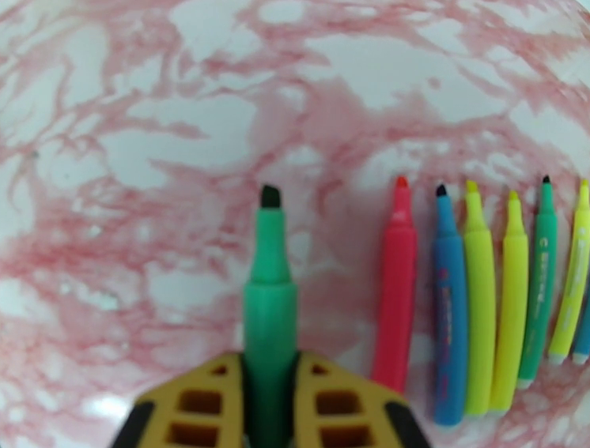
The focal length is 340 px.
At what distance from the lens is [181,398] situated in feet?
0.219

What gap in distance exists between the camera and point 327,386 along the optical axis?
0.234 feet

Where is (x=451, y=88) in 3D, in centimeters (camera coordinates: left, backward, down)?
(-9.5, -16.8, -8.0)

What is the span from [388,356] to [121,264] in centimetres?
13.2

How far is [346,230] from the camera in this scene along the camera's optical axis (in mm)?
151

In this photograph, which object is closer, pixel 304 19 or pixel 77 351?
pixel 77 351

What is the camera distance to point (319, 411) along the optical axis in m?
0.073

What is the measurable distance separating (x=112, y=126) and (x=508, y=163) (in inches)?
9.01

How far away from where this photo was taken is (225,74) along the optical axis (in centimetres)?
16.5

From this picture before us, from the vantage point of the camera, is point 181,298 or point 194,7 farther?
point 194,7

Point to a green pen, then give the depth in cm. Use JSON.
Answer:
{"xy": [270, 282], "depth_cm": 8.5}

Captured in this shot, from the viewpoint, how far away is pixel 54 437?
0.400 ft

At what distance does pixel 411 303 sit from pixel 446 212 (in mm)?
46

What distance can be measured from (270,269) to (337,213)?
0.242 feet

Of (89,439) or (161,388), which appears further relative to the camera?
(89,439)

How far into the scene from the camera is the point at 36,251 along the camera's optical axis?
0.143 meters

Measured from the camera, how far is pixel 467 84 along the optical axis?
170 mm

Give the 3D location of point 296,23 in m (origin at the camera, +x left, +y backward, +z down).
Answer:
(-0.003, -0.173, -0.121)
